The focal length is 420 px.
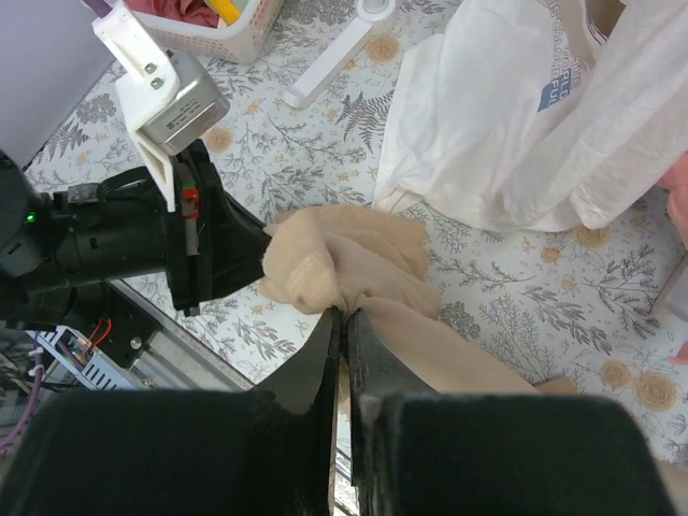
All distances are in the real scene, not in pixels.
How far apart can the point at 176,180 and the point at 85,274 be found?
80 millimetres

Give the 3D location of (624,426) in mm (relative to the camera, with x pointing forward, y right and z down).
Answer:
(33, 22, 13)

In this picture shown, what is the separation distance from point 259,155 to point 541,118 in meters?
0.36

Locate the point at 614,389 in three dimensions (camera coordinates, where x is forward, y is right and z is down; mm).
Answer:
(442, 283, 135)

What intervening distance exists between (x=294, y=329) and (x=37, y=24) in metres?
0.58

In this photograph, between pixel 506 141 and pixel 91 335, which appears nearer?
pixel 506 141

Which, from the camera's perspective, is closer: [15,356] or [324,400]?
[324,400]

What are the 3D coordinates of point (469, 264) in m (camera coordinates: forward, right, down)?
(0.498, 0.144, 0.002)

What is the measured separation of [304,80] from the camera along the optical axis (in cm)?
57.4

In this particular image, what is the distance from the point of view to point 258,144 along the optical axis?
0.58 meters

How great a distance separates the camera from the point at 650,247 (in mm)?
471

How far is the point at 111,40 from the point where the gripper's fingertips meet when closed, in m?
0.18

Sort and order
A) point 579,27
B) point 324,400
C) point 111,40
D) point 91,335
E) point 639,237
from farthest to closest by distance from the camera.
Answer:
point 91,335, point 639,237, point 579,27, point 111,40, point 324,400

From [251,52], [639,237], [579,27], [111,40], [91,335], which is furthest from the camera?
[251,52]

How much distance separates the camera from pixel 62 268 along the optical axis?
0.23 m

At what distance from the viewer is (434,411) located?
0.110 feet

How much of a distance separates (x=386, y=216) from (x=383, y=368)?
420 millimetres

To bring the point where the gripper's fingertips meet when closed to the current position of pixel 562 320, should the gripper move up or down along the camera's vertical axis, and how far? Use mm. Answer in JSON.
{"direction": "down", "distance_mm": 46}

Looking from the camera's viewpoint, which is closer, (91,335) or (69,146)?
(91,335)

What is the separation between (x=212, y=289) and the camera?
29.6cm

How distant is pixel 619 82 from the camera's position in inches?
9.41

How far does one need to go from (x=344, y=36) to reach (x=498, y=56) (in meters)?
0.21

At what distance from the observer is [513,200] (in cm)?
35.4

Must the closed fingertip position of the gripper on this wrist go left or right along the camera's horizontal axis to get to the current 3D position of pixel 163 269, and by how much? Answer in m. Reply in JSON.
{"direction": "left", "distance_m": 0.116}

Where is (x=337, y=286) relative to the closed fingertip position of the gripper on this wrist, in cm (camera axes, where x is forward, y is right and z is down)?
(-0.4, -0.3, -1.0)

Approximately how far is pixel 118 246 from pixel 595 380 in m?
0.47

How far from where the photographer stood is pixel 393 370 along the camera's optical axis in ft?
0.30
